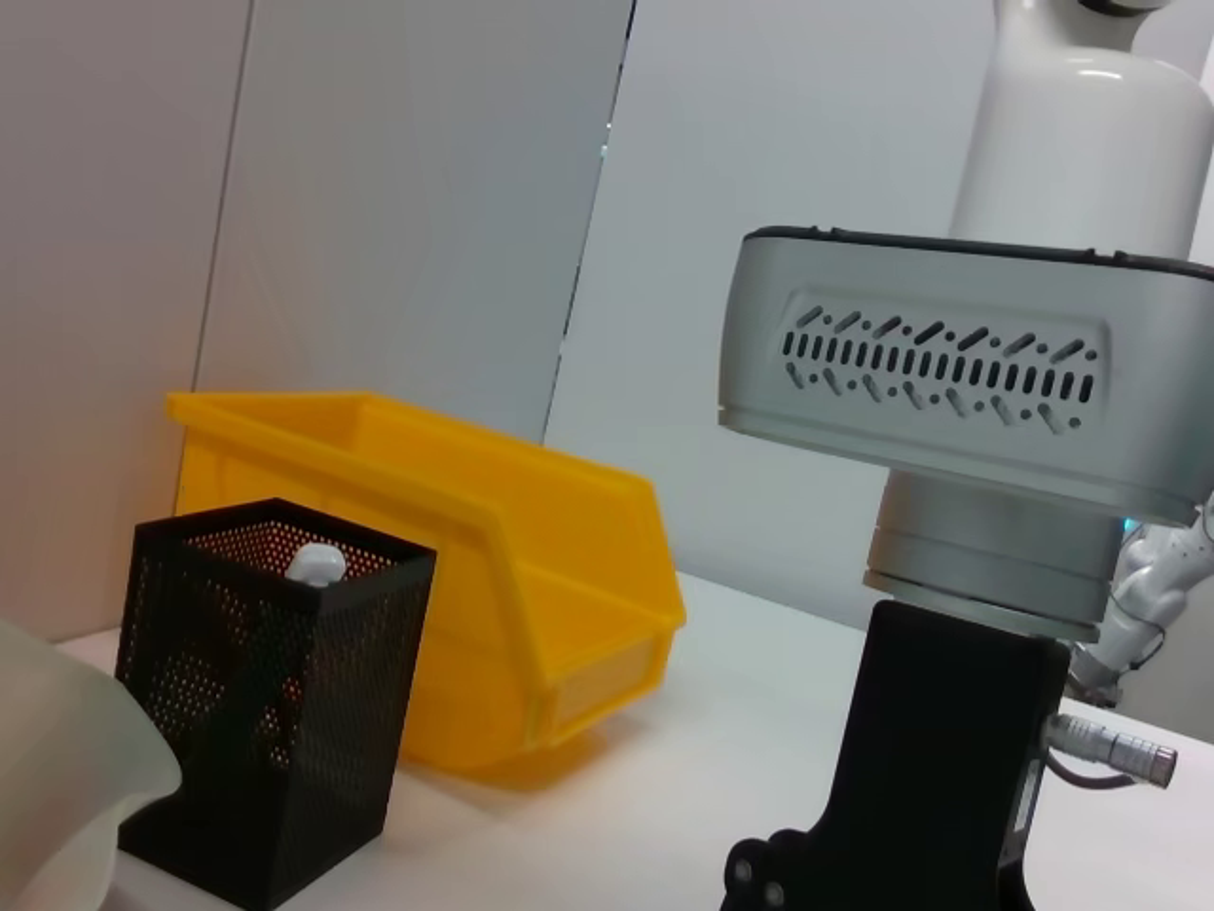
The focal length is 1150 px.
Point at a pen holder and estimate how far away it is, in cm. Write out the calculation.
Position in the image: (272, 678)
Edges: (117, 677), (401, 731)
Span in the image = √((401 - 117)² + (731 - 677)²) = 289 px
Actual span ≈ 9.6 cm
Depth = focal length · actual span / span in the image = 1150 · 9.6 / 289 = 38.2 cm
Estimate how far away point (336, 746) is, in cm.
37.8
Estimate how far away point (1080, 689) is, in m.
1.969
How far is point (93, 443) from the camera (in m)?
0.518
